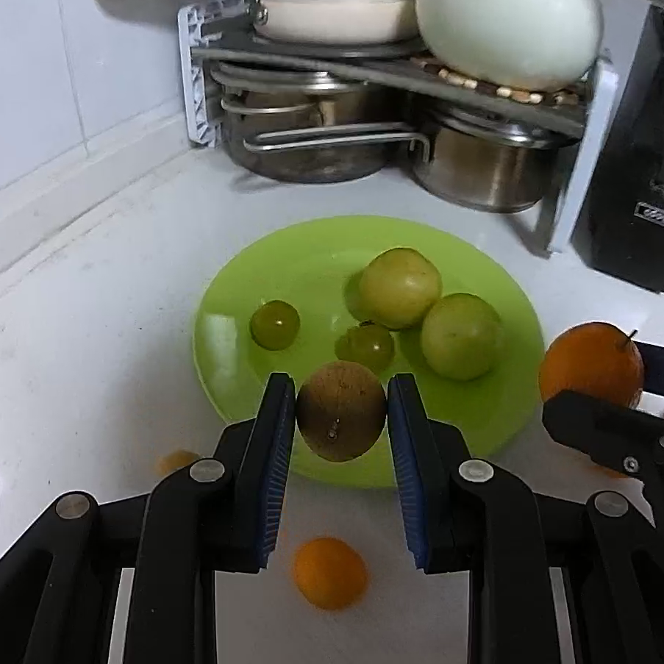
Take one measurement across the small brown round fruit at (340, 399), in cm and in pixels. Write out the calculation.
Real size ~ 2.8 cm
Edges: (340, 360), (340, 462)
Apparent size = 462 - 360 = 102 px
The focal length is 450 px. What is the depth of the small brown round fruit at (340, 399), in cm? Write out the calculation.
Depth = focal length * real size / apparent size = 450 * 2.8 / 102 = 12.4 cm
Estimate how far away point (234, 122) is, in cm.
42.0
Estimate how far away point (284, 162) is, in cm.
41.9
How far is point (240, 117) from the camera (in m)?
0.41
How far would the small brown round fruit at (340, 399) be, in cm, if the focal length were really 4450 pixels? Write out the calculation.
Depth = focal length * real size / apparent size = 4450 * 2.8 / 102 = 122.2 cm
